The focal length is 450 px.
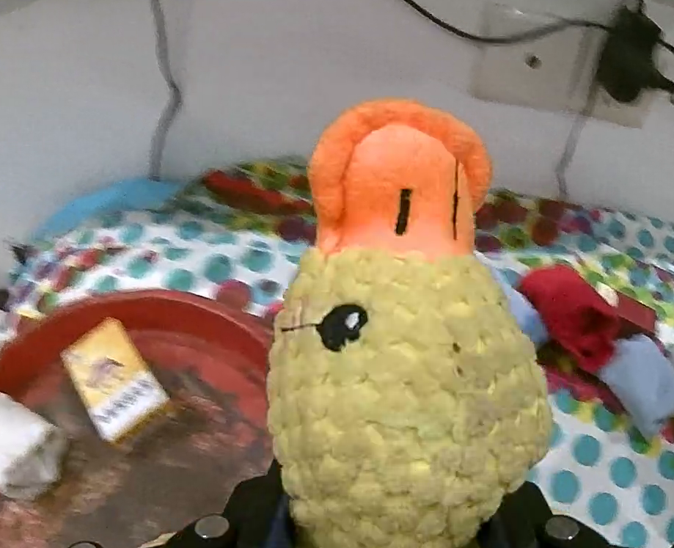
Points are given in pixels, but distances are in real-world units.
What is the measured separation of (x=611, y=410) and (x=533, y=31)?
30.1 centimetres

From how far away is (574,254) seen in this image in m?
0.382

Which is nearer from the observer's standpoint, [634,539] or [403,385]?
[403,385]

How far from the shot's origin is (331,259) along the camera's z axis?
3.67 inches

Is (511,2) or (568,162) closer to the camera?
(511,2)

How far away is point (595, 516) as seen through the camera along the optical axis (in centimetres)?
23.0

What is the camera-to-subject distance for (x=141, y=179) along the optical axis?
0.406 metres

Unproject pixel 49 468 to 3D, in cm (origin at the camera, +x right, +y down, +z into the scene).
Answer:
(-20.5, 12.6, 24.5)

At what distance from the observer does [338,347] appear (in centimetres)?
8.2

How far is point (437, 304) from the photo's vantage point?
82mm

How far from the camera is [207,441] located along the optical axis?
0.910 ft

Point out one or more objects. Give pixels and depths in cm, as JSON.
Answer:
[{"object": "yellow plush duck", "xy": [409, 401], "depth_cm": 7.4}, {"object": "crumpled white wad", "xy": [13, 445], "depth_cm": 22.4}, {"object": "yellow pack", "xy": [116, 390], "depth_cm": 26.9}]

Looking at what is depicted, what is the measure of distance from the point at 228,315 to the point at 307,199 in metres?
0.171

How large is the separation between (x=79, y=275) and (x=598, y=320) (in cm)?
41.0

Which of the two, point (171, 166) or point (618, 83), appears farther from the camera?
point (171, 166)

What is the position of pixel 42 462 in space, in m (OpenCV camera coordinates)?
(-0.206, 0.120, 0.239)

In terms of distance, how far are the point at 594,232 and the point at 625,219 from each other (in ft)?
0.166

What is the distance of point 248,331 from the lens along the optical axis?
28.9 cm
